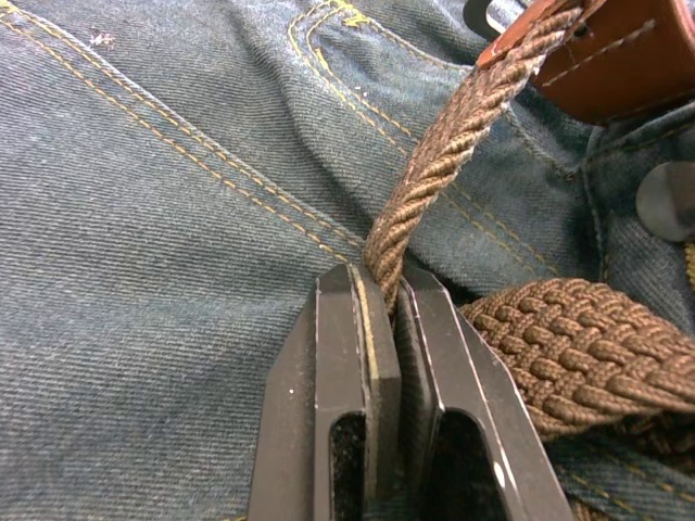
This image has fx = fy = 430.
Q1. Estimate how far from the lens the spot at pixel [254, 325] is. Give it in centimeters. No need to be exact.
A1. 10

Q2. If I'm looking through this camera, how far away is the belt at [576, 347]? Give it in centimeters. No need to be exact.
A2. 7

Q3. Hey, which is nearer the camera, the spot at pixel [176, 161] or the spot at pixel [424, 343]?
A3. spot at pixel [424, 343]

